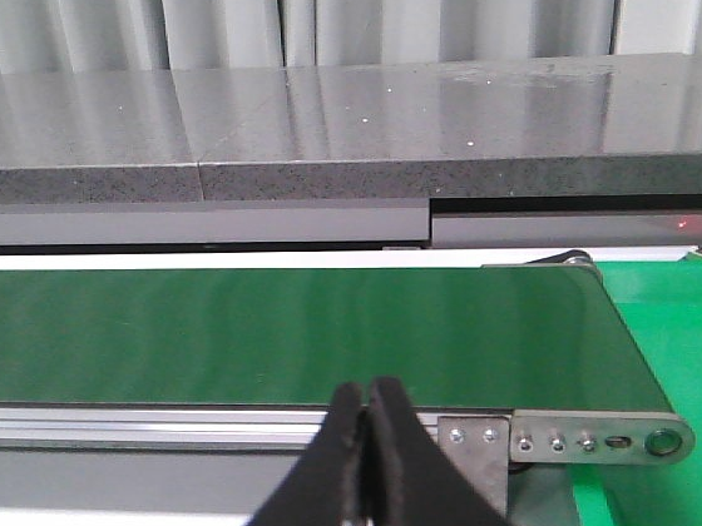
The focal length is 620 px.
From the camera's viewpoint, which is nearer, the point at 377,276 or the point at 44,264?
the point at 377,276

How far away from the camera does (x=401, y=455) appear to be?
8.5 cm

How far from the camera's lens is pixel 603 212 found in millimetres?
595

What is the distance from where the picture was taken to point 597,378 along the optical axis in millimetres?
307

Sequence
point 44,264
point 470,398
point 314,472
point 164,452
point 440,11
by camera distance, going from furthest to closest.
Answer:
point 440,11 > point 44,264 > point 164,452 > point 470,398 > point 314,472

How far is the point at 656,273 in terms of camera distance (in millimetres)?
490

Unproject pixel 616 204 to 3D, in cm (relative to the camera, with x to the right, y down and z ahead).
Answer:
(25.5, -5.6, 59.2)

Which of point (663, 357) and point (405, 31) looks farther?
point (405, 31)

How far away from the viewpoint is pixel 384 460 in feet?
0.282

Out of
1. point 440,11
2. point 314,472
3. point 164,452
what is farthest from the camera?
point 440,11

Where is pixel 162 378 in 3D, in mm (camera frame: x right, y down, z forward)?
(-99, 61, 329)

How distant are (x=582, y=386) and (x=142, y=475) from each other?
0.251 m

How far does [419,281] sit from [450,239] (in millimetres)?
223

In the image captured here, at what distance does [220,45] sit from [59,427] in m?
0.953

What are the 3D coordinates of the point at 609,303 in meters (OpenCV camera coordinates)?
(0.157, 0.025, 0.373)

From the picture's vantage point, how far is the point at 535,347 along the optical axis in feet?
1.095

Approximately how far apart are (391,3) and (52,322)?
88.9 cm

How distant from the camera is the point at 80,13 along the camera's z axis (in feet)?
3.642

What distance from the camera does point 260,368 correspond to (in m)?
0.331

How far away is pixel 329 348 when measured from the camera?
34.4 centimetres

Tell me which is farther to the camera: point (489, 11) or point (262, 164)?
point (489, 11)

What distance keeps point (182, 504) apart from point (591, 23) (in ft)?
3.303

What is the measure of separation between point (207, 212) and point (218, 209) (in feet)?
0.039
